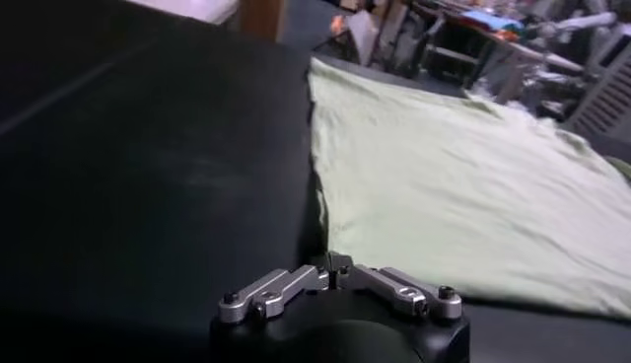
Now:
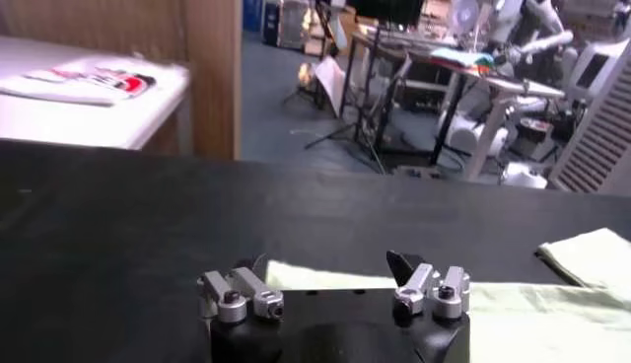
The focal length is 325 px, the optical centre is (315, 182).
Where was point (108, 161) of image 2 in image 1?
[198, 24]
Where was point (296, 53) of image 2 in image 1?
[331, 6]
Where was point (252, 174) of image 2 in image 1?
[298, 52]
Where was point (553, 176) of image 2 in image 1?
hidden
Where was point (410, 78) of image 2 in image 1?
[442, 46]
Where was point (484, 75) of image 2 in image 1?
[508, 39]
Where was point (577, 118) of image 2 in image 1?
[586, 92]
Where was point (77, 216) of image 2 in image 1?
[186, 46]
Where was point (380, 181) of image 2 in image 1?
[389, 76]
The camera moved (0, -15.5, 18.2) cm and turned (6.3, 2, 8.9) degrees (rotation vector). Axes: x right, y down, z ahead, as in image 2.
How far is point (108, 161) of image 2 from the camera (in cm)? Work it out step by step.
Same point in image 1: (198, 24)
Lens distortion: small
Without the rotation = (198, 24) rotated by (-6.3, -2, -8.9) degrees = (171, 84)
Shift in y = 84 − 161 = -77 px
Pixels from centre = 84 − 182 = -98 px
Depth = (focal length × move down − pixels from centre × move ahead) / shift = (325 × (-15.5) − (-98) × 18.2) / (-77) = (-5037.5 − (-1783.6)) / (-77) = -3253.9 / (-77) = 42.3 cm
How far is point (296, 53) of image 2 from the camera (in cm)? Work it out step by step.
Same point in image 1: (331, 6)
Lens distortion: small
Without the rotation = (331, 6) rotated by (-6.3, -2, -8.9) degrees = (296, 50)
Shift in y = 50 − 53 = -3 px, too small to triangulate
Depth ≈ 581.4 cm
